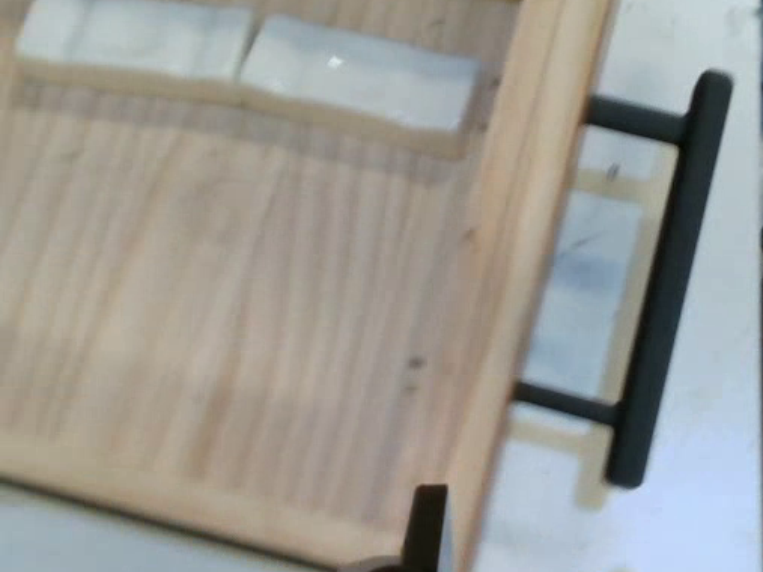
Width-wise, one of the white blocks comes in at 0.046 meters.
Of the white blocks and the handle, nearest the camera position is the handle.
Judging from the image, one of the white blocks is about 0.105 meters long.
